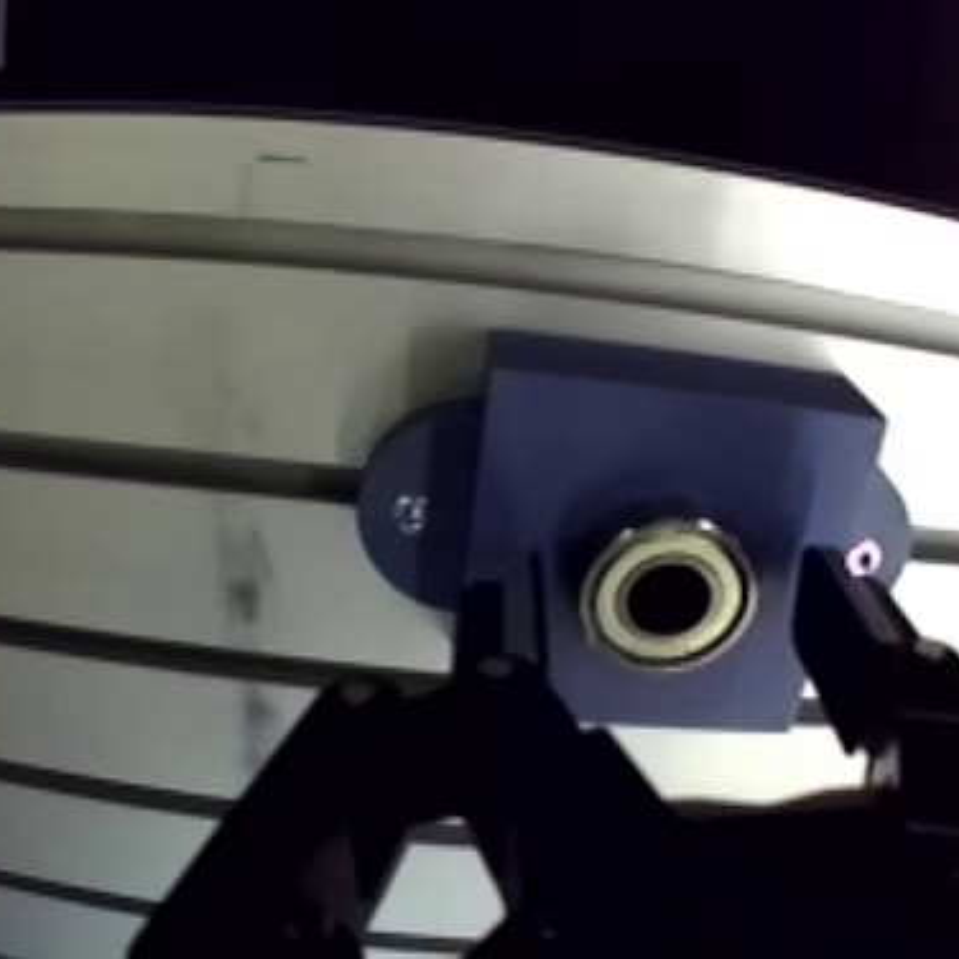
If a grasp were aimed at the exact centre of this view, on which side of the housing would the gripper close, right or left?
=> left
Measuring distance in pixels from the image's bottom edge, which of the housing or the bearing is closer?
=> the bearing
